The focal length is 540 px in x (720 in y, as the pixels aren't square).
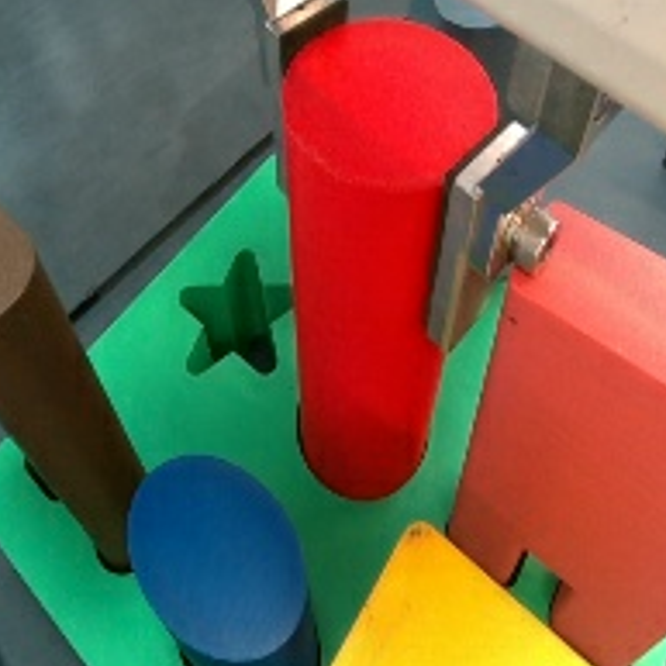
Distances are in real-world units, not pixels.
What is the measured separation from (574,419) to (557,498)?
27 mm

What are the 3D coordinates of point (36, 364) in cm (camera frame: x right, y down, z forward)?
(-6.8, 0.5, 12.3)

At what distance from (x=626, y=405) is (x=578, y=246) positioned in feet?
0.090

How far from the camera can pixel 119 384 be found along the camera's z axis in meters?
0.227

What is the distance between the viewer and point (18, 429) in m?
0.135

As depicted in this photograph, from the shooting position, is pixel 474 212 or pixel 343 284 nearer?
pixel 474 212

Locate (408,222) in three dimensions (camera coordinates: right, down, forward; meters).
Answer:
(0.017, -0.018, 0.117)

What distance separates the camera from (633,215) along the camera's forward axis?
332mm

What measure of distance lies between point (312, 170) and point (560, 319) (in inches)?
2.25

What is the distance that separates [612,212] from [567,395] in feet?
0.846

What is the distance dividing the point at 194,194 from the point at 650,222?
28.2 centimetres

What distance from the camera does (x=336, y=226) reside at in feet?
0.398

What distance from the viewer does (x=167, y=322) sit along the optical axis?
0.792ft

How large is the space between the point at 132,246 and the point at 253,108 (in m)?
0.106

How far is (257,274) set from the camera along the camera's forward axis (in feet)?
0.882

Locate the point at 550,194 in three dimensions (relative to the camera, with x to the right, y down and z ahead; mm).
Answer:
(139, -66, 344)

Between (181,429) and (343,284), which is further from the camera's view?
(181,429)

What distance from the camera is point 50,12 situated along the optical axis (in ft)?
0.966

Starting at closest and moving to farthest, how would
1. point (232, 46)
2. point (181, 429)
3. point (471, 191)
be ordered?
point (471, 191) < point (181, 429) < point (232, 46)

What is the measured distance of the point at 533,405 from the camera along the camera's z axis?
0.127 metres

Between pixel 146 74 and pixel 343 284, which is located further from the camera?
pixel 146 74

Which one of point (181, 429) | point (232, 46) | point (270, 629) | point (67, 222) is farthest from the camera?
point (232, 46)

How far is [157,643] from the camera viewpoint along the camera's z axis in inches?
7.00
